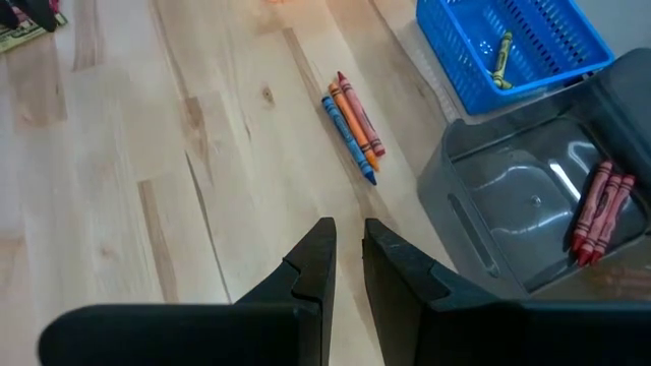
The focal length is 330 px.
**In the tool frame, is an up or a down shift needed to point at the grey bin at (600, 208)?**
Move down.

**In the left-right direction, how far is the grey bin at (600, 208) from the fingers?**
Something like 21.6 cm right.

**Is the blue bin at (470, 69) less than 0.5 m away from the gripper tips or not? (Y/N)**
Y

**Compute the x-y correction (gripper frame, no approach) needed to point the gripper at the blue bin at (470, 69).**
Go 11.0 cm right and 4.6 cm up.

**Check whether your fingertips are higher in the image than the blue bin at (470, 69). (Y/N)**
N.

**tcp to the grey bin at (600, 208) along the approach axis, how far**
The grey bin at (600, 208): 14.8 cm.

